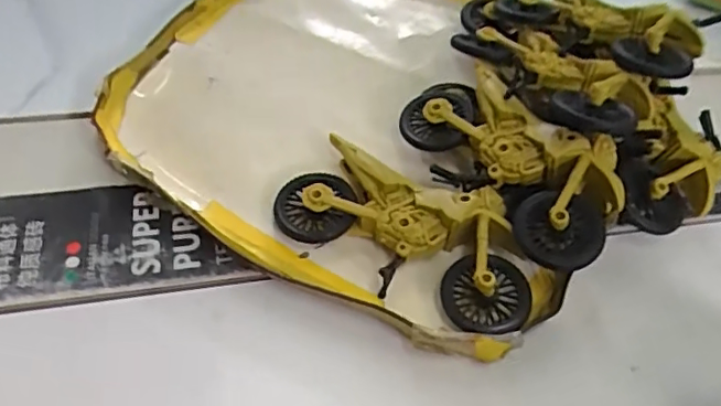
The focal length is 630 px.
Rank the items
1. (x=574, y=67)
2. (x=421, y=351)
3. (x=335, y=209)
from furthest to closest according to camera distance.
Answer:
(x=574, y=67) > (x=335, y=209) > (x=421, y=351)

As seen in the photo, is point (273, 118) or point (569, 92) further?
point (273, 118)

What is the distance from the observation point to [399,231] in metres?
0.280

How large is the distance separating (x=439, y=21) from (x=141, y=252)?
243mm

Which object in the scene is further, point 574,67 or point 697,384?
point 574,67

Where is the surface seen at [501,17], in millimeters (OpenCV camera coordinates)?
(84, -111, 377)

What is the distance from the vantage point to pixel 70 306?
0.862 feet

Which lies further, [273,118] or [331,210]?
[273,118]

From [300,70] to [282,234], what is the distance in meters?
0.103

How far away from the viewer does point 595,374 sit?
262mm

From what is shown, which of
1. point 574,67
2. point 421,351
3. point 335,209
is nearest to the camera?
point 421,351

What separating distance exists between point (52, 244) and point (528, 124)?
0.226 metres

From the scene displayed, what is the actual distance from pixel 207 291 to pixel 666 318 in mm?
206

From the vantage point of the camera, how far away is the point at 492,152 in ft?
0.988

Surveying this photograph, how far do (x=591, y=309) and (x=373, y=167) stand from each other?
0.116m

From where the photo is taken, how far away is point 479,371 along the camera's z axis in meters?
0.258

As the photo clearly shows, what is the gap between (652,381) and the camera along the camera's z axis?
10.50 inches

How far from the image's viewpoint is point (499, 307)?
0.896 feet

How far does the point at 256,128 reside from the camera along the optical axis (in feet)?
1.140

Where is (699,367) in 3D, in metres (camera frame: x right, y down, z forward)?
(0.147, 0.072, 0.273)

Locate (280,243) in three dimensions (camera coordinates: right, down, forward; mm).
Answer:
(-37, 19, 290)

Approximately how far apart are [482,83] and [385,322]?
13.4 cm

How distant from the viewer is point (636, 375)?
0.875 ft
